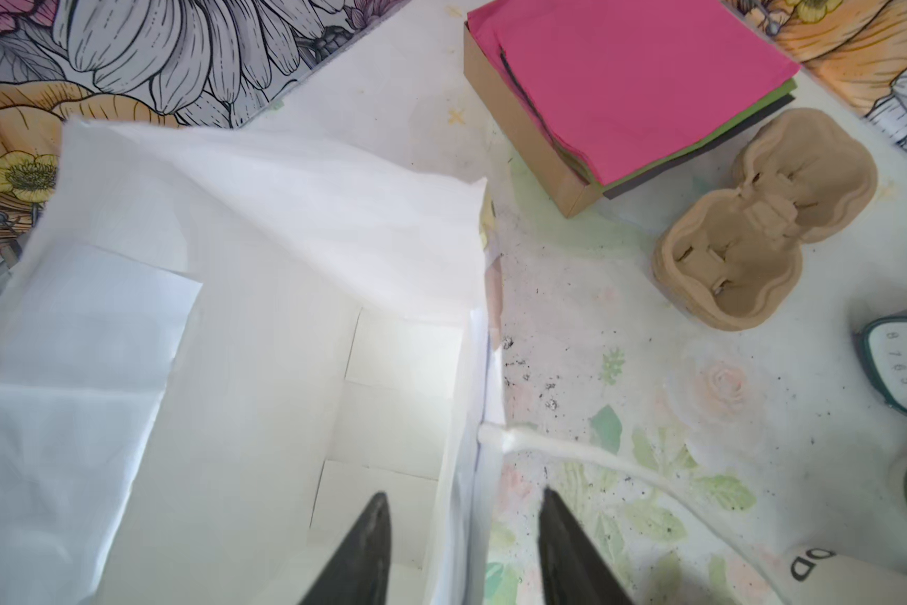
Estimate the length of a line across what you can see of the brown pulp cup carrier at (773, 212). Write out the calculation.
Physical size ≈ 21.6 cm
Opposite edges: (686, 307), (847, 133)
Size in pixels = √((847 - 686)² + (307 - 133)²) = 237 px
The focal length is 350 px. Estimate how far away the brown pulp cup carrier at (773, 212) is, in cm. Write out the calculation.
Depth = focal length × physical size / size in pixels = 350 × 21.6 / 237 = 31.9 cm
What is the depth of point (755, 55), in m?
0.317
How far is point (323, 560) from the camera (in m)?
0.305
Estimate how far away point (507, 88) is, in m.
0.341
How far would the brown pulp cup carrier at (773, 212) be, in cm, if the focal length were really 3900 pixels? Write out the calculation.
Depth = focal length × physical size / size in pixels = 3900 × 21.6 / 237 = 355.4 cm
